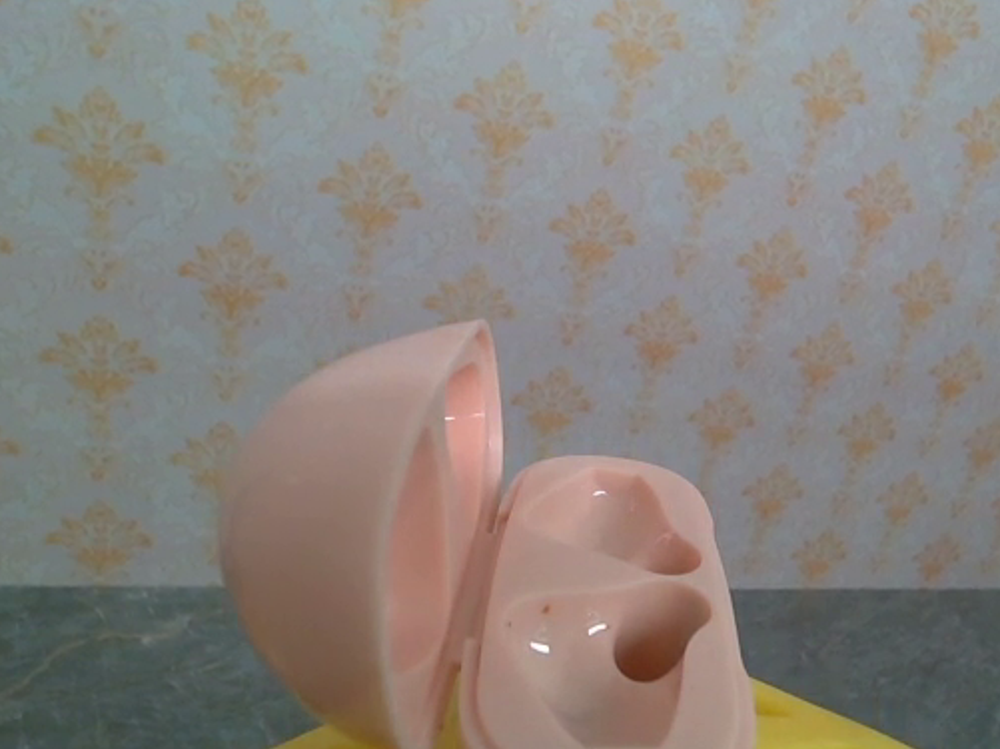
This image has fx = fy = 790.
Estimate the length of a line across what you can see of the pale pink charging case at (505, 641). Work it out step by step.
Physical span: about 3.9 cm
Edges: (384, 746), (690, 483)
Span in the image = sqrt((690 - 384)^2 + (746 - 483)^2) = 403 px
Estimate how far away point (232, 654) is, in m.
0.492
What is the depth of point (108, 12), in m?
0.395
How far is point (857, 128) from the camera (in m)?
0.544
